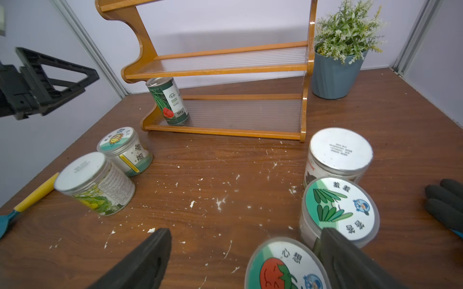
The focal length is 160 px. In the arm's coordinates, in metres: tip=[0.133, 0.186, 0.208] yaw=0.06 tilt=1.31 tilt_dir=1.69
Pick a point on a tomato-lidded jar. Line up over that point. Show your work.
Tomato-lidded jar: at (283, 266)
Where the gripper would land: (262, 282)
Error right in the picture ≈ 0.024 m
Error up in the picture ≈ 0.013 m
Picture right, in the arm's axes = (cos(yaw), sin(yaw)) = (cos(0.06), sin(0.06)) = (0.998, 0.060)
Picture up, in the arm's axes = (-sin(yaw), cos(yaw)) = (-0.060, 0.998)
Move = error right × picture right + error up × picture up = 0.024 × (0.998, 0.060) + 0.013 × (-0.060, 0.998) = (0.023, 0.014) m
Goal = tip + move = (0.133, 0.186) + (0.023, 0.014) = (0.156, 0.200) m
Length of the move = √(0.023² + 0.014²) = 0.027 m
Lined up already (within 0.02 m)? 0.027 ≥ 0.02, so no
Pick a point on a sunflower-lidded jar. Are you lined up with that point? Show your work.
Sunflower-lidded jar: at (125, 152)
Where the gripper would land: (262, 282)
Error right in the picture ≈ -0.290 m
Error up in the picture ≈ 0.226 m
Picture right, in the arm's axes = (cos(yaw), sin(yaw)) = (cos(0.06), sin(0.06)) = (0.998, 0.060)
Picture up, in the arm's axes = (-sin(yaw), cos(yaw)) = (-0.060, 0.998)
Move = error right × picture right + error up × picture up = -0.290 × (0.998, 0.060) + 0.226 × (-0.060, 0.998) = (-0.303, 0.208) m
Goal = tip + move = (0.133, 0.186) + (-0.303, 0.208) = (-0.170, 0.394) m
Length of the move = √((-0.303)² + 0.208²) = 0.368 m
Lined up (within 0.02 m)? 0.368 ≥ 0.02, so no
